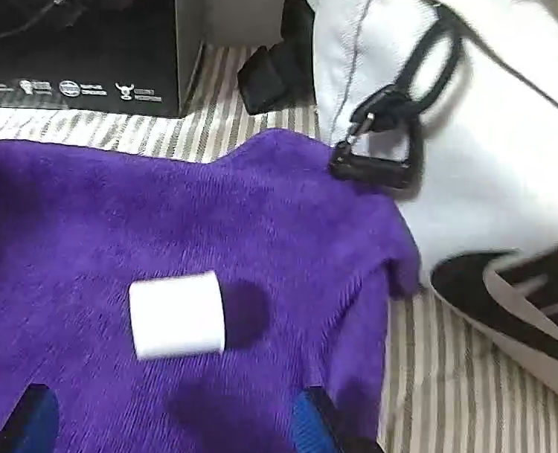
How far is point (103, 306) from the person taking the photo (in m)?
0.174

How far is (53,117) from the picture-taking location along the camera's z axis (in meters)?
0.249

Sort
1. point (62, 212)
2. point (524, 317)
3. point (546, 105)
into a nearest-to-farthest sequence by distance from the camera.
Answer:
point (546, 105)
point (524, 317)
point (62, 212)

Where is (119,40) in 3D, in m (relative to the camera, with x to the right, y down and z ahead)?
(-0.078, -0.100, 0.215)

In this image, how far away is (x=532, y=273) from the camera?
0.146 m

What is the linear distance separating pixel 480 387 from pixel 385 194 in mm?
98

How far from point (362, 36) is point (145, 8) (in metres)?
0.115

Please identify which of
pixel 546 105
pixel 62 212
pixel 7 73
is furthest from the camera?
pixel 7 73

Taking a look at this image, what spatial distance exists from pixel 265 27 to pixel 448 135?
20.6 cm

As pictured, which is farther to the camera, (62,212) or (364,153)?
(62,212)

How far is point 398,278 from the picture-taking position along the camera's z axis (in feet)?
0.585

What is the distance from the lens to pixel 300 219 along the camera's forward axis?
0.183 m

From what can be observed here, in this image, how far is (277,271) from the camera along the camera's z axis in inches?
7.42

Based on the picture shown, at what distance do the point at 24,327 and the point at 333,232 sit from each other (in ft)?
0.431

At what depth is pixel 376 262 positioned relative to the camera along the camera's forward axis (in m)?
0.163

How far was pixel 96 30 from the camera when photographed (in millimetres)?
209

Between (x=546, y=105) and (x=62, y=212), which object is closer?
(x=546, y=105)

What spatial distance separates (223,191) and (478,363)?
139 mm

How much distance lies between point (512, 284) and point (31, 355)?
0.188 m

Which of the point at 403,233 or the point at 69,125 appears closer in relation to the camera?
the point at 403,233

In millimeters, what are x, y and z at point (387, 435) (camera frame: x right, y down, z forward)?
(47, 81, 167)

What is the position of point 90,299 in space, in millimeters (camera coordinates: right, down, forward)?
(-77, 30, 175)

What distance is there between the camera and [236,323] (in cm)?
17.9
